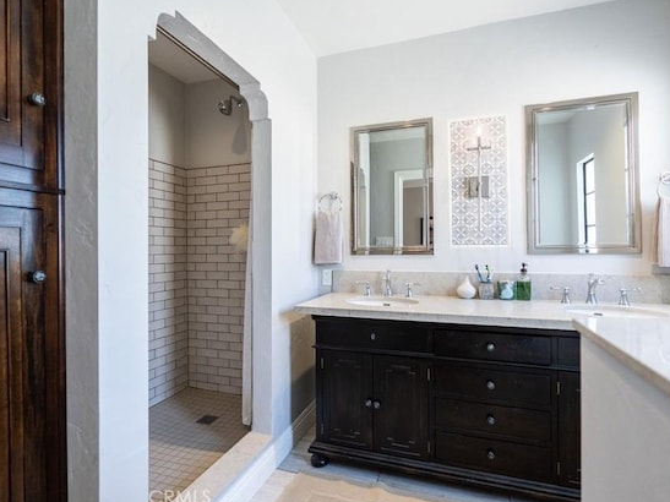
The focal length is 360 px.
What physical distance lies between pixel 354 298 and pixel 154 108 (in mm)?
2106

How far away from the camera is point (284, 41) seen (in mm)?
2221

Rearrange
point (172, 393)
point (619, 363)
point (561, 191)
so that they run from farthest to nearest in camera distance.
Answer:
point (172, 393)
point (561, 191)
point (619, 363)

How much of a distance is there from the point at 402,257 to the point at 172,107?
87.7 inches

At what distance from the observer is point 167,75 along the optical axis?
2894 mm

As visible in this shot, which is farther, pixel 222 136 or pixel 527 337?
pixel 222 136

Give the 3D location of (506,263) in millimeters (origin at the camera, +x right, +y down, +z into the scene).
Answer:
(1094, 81, 2333)

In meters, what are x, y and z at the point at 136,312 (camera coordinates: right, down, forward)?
(-0.64, 0.20, 1.16)

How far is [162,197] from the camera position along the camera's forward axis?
9.26ft

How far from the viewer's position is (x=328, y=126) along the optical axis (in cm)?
269

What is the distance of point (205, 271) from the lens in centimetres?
304

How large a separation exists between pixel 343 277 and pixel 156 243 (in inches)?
57.6

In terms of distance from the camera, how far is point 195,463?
197 cm

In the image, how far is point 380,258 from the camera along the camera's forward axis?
2.58m

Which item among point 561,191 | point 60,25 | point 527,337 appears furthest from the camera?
point 561,191

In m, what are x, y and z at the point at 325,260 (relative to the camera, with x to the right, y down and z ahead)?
(-0.07, 0.06, 2.51)

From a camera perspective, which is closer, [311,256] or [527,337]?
[527,337]

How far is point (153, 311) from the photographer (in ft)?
8.91

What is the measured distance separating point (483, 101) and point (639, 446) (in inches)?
85.8

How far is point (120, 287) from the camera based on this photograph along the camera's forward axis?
3.60 feet

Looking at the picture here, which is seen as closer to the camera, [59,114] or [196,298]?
[59,114]

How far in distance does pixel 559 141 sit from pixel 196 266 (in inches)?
110

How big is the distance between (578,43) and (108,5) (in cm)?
250
